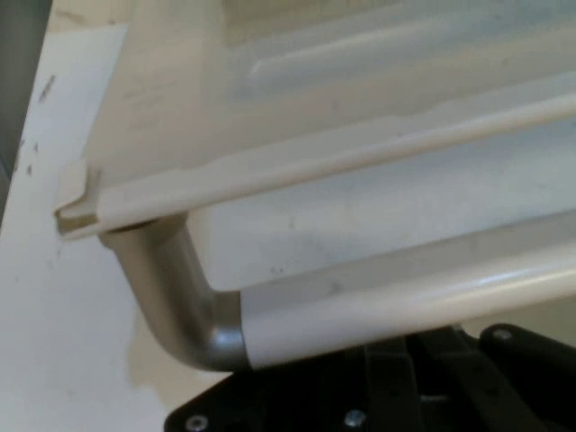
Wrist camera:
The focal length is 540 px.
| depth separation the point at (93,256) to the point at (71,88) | 4.5 cm |
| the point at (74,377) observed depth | 27.2 cm |
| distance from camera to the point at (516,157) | 28.6 cm |
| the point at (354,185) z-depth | 29.3 cm |
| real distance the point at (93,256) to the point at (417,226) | 17.2 cm |
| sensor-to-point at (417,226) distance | 27.9 cm |
